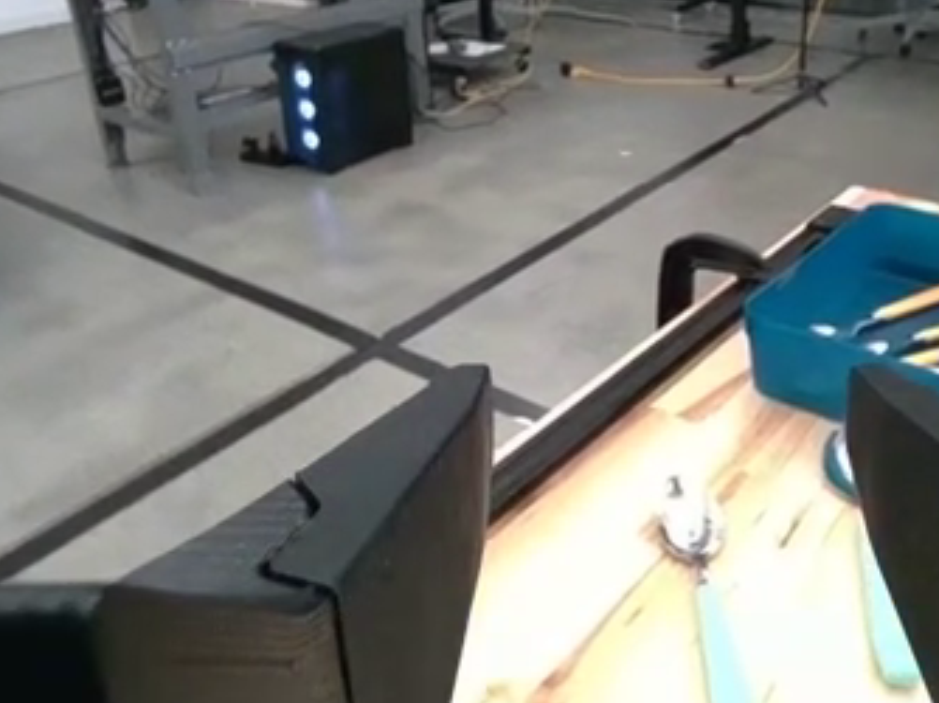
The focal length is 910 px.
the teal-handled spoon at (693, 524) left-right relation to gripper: right
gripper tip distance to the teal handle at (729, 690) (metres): 0.37
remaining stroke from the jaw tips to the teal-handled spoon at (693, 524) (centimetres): 34
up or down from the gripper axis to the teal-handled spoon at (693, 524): down
